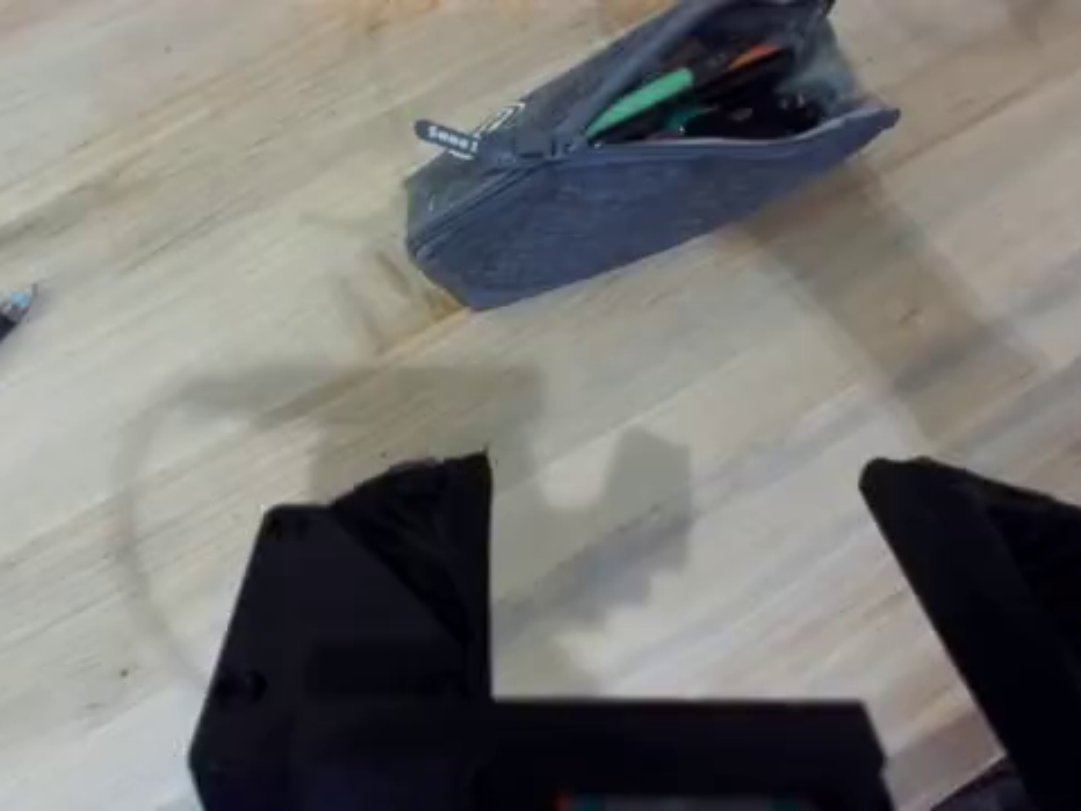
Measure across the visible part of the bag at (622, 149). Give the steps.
Real size ≈ 23.8 cm
Edges: (409, 249), (837, 49)
Size in pixels = √((837 − 409)² + (249 − 49)²) = 472 px
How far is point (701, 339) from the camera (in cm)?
43.4
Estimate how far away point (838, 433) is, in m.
0.444
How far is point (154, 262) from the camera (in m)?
0.394
